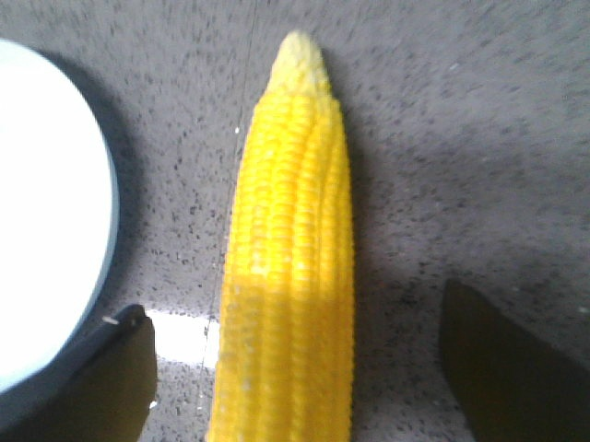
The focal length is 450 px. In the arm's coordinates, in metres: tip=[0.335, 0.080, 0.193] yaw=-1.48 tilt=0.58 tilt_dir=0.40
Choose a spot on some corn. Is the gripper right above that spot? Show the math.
Corn: at (283, 377)
Spot straight below the gripper: (321, 326)
Offset right in the picture: about -0.011 m
Offset up in the picture: about -0.015 m
Picture right, in the arm's axes = (cos(yaw), sin(yaw)) = (cos(-1.48), sin(-1.48)) = (0.091, -0.996)
Picture up, in the arm's axes = (-sin(yaw), cos(yaw)) = (0.996, 0.091)
Move = offset right * picture right + offset up * picture up = -0.011 * (0.091, -0.996) + (-0.015) * (0.996, 0.091) = (-0.016, 0.010) m
Target = tip + move = (0.335, 0.080) + (-0.016, 0.010) = (0.319, 0.090) m
Distance to move = sqrt((-0.016)^2 + 0.010^2) = 0.019 m
Lined up (within 0.02 m)? 0.019 < 0.02, so yes
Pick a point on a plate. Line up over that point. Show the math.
Plate: at (58, 181)
Spot straight below the gripper: (321, 326)
Offset right in the picture: about -0.128 m
Offset up in the picture: about 0.065 m
Picture right, in the arm's axes = (cos(yaw), sin(yaw)) = (cos(-1.48), sin(-1.48)) = (0.091, -0.996)
Picture up, in the arm's axes = (-sin(yaw), cos(yaw)) = (0.996, 0.091)
Move = offset right * picture right + offset up * picture up = -0.128 * (0.091, -0.996) + 0.065 * (0.996, 0.091) = (0.053, 0.133) m
Target = tip + move = (0.335, 0.080) + (0.053, 0.133) = (0.388, 0.213) m
Distance to move = sqrt(0.053^2 + 0.133^2) = 0.143 m
Lined up to begin with (within 0.02 m)? 0.143 >= 0.02, so no
